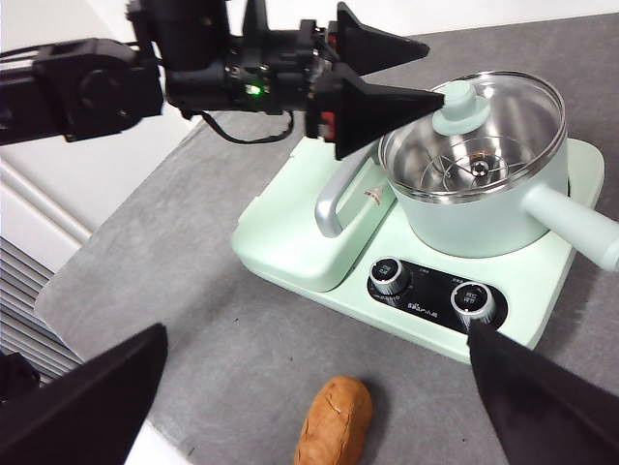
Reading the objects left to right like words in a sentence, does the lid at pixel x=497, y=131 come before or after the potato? after
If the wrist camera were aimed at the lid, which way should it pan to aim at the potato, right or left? left
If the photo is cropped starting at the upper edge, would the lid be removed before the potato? yes
